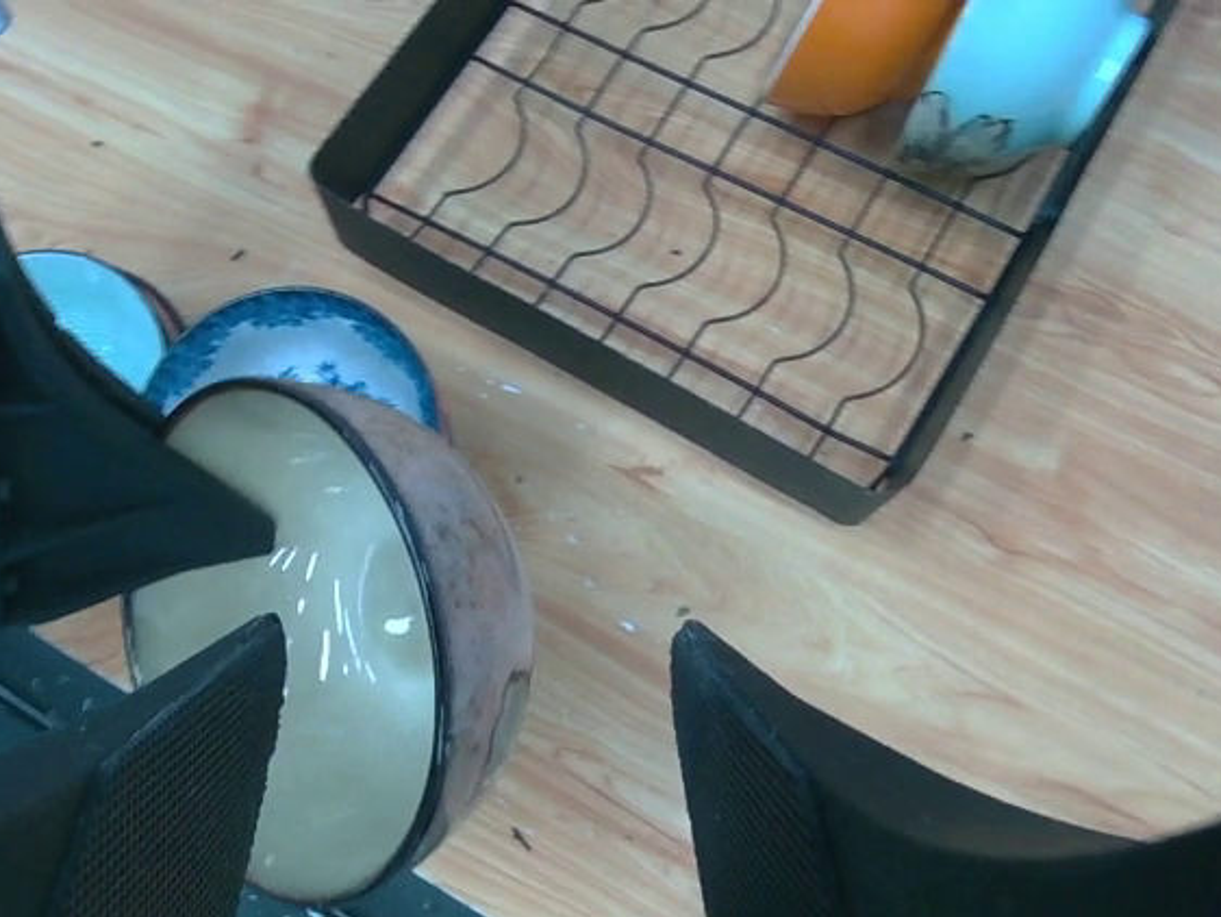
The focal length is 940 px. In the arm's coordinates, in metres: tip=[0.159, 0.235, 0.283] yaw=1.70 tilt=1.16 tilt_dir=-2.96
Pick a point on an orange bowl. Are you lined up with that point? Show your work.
Orange bowl: at (863, 44)
Where the gripper would land if it went straight down: (516, 680)
Offset right in the image ≈ 0.129 m
Offset up in the image ≈ 0.274 m
Image right, in the arm's axes = (cos(yaw), sin(yaw)) = (cos(1.70), sin(1.70)) = (-0.129, 0.992)
Image up, in the arm's axes = (-sin(yaw), cos(yaw)) = (-0.992, -0.129)
Move = offset right × image right + offset up × image up = 0.129 × (-0.129, 0.992) + 0.274 × (-0.992, -0.129) = (-0.288, 0.093) m
Goal = tip + move = (0.159, 0.235) + (-0.288, 0.093) = (-0.129, 0.328) m
Length of the move = √((-0.288)² + 0.093²) = 0.303 m
Lined up (within 0.02 m)? 0.303 ≥ 0.02, so no
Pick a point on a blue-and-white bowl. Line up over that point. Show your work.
Blue-and-white bowl: at (300, 335)
Where the gripper would land if it went straight down: (516, 680)
Offset right in the image ≈ -0.102 m
Offset up in the image ≈ 0.152 m
Image right, in the arm's axes = (cos(yaw), sin(yaw)) = (cos(1.70), sin(1.70)) = (-0.129, 0.992)
Image up, in the arm's axes = (-sin(yaw), cos(yaw)) = (-0.992, -0.129)
Move = offset right × image right + offset up × image up = -0.102 × (-0.129, 0.992) + 0.152 × (-0.992, -0.129) = (-0.138, -0.121) m
Goal = tip + move = (0.159, 0.235) + (-0.138, -0.121) = (0.021, 0.114) m
Length of the move = √((-0.138)² + (-0.121)²) = 0.184 m
Lined up before the move (within 0.02 m)? 0.184 ≥ 0.02, so no
